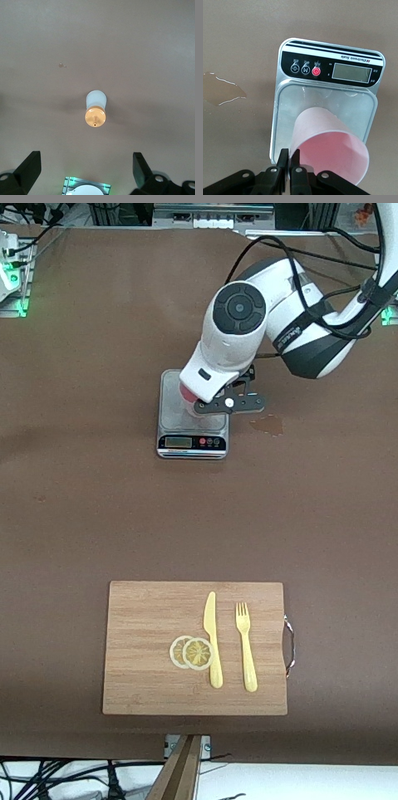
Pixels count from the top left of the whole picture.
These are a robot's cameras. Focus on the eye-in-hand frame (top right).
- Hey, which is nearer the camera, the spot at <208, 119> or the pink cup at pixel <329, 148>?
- the pink cup at pixel <329, 148>
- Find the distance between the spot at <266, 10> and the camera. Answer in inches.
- 8 in
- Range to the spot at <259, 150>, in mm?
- 277 mm
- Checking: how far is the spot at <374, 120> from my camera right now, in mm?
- 267 mm
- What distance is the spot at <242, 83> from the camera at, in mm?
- 236 mm
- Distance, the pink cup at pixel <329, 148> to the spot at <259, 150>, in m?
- 0.14 m
